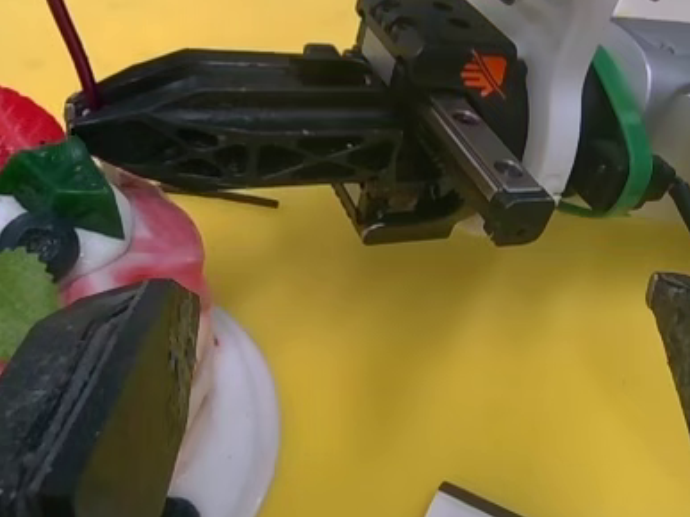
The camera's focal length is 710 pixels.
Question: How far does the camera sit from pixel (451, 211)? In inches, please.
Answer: 7.4 inches.

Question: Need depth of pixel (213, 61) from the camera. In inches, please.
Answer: Estimated at 6.7 inches.

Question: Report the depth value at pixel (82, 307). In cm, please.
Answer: I'd estimate 8.3 centimetres.

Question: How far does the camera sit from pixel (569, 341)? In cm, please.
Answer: I'd estimate 23.5 centimetres.

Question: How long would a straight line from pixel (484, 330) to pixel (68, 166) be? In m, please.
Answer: I get 0.141 metres.

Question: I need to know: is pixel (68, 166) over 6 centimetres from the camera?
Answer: yes

